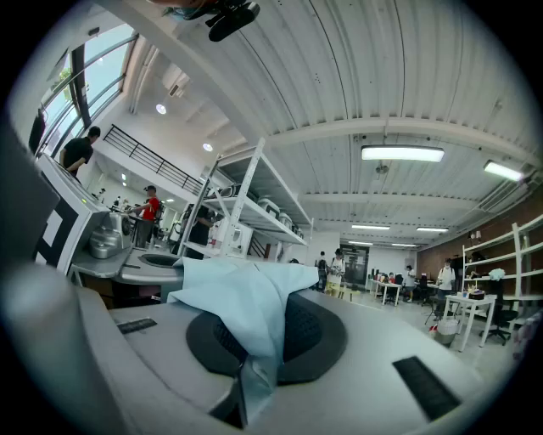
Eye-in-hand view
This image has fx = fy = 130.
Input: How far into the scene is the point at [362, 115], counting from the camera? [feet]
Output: From the viewpoint of this photo, the point at [362, 115] is 3.8 feet away.
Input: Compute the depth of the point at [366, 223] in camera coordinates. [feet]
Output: Looking through the camera, the point at [366, 223] is about 13.3 feet away.
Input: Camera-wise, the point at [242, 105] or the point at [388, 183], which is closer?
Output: Of the point at [242, 105] and the point at [388, 183], nearest the camera position is the point at [242, 105].
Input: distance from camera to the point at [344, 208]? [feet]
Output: The point at [344, 208] sits 11.8 feet from the camera.
